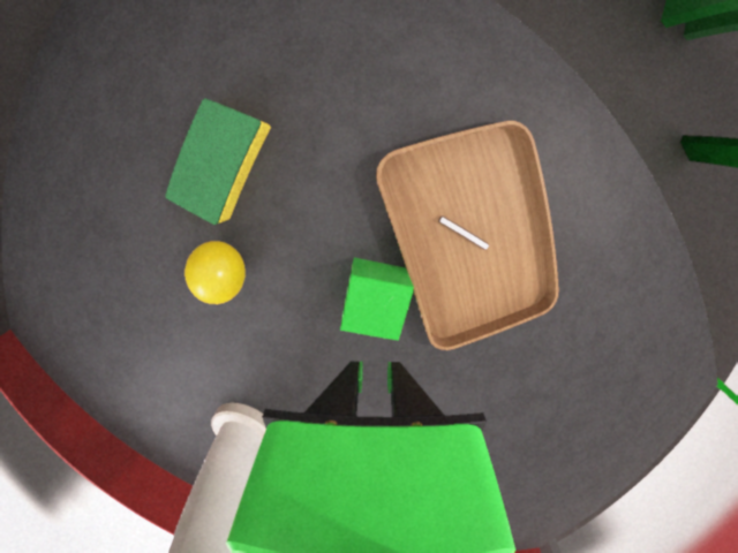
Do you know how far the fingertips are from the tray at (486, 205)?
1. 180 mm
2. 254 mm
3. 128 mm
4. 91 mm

1

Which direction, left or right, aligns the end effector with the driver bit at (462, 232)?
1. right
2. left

1

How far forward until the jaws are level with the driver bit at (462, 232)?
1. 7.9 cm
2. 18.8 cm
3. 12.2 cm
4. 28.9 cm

3

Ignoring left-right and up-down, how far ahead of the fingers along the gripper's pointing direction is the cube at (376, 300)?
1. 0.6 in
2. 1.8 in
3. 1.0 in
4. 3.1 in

4

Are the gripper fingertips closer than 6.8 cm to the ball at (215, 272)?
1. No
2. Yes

1

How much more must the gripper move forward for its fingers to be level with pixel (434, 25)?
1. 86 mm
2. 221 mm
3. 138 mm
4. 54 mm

3

